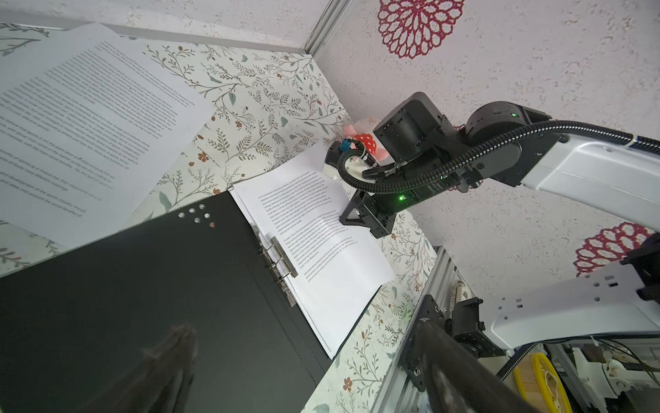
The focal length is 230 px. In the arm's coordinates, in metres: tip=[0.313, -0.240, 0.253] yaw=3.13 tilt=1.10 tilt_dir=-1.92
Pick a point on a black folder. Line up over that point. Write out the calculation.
Black folder: pixel (92, 306)
Going straight down, the gripper lands at: (194, 347)
Error right in the image ~ -0.106 m
Error up in the image ~ 0.035 m
Image right, in the arm's axes = (cos(yaw), sin(yaw)) = (cos(3.13), sin(3.13)) = (-1.000, 0.012)
Image up, in the arm's axes = (-sin(yaw), cos(yaw)) = (-0.012, -1.000)
Move = error right * image right + error up * image up = -0.106 * (-1.000, 0.012) + 0.035 * (-0.012, -1.000) = (0.106, -0.036) m
Target = tip + move = (0.313, -0.240) + (0.106, -0.036) = (0.419, -0.276) m
Distance to move = sqrt(0.106**2 + (-0.036)**2) = 0.112 m
Lined up before the move (within 0.02 m)? 0.112 >= 0.02, so no
